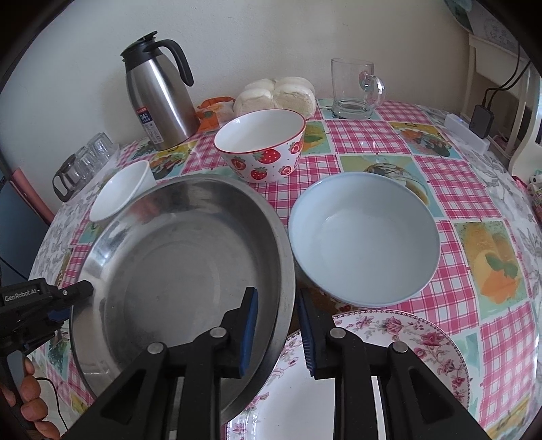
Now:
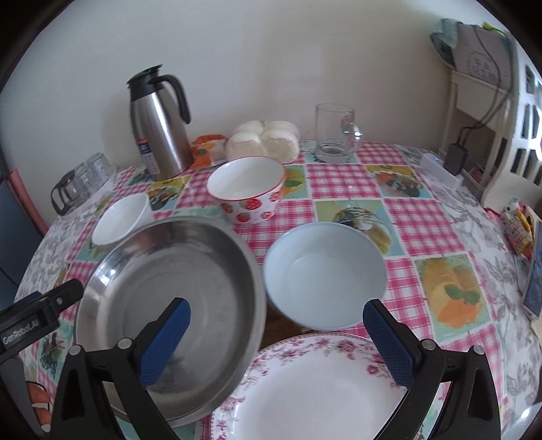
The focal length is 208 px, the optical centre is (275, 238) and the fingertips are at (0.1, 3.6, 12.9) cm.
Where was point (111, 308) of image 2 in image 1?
[110, 291]
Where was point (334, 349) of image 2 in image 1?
[377, 330]
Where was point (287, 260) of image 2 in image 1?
[317, 218]
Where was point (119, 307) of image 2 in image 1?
[118, 289]
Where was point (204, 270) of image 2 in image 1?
[214, 236]
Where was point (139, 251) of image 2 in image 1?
[140, 221]
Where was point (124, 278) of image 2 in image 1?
[123, 254]
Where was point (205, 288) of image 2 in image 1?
[216, 258]
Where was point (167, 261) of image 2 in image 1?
[171, 230]
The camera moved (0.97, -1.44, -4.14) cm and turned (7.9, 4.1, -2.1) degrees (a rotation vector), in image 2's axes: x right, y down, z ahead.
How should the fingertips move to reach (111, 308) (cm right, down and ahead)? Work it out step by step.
In image 1: (110, 291)
Lens distortion: too large to triangulate
Estimated depth ≈ 18.9 cm
Right of the camera ≈ -20.4 cm
Down from the camera ≈ 8.8 cm
Offset = (right, down, depth) − fingertips = (-20.4, 8.8, 18.9) − (0.1, 3.6, 12.9) = (-20.5, 5.2, 6.0) cm
Would closing now pinch that exact spot? no
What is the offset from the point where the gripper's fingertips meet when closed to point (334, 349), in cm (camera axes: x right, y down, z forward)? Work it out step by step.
In image 1: (377, 330)
Lens distortion: too large to triangulate
Estimated depth ≈ 16.4 cm
Right of the camera ≈ 5.4 cm
Down from the camera ≈ 10.1 cm
Offset = (right, down, depth) − fingertips = (5.4, 10.1, 16.4) − (0.1, 3.6, 12.9) = (5.3, 6.5, 3.5) cm
Would closing now pinch that exact spot? no
